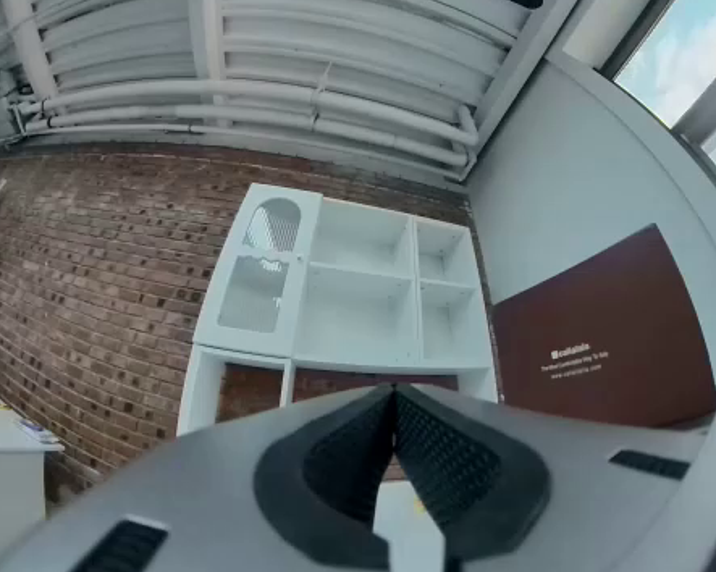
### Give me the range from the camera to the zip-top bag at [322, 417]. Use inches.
No zip-top bag in view, so I can't say.

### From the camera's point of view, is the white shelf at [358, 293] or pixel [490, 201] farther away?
Comparing how far pixel [490, 201] and the white shelf at [358, 293] are from the camera, the farther is pixel [490, 201].

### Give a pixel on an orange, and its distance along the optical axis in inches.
No orange in view, so I can't say.

